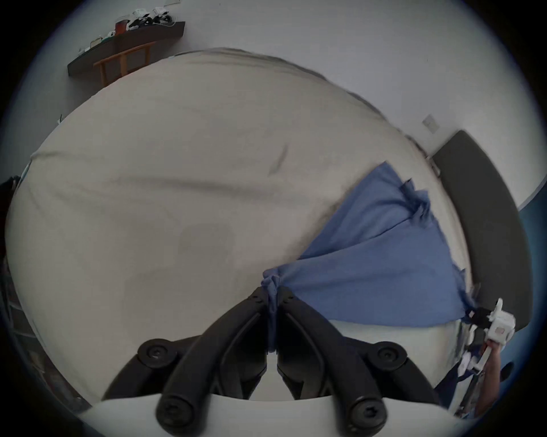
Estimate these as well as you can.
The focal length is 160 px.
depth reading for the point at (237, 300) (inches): 5.8
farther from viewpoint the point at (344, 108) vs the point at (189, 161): point at (344, 108)
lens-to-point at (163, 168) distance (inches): 6.9
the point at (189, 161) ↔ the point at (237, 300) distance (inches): 7.2
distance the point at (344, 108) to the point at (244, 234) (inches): 25.6
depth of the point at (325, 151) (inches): 11.5
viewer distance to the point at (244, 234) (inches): 7.0
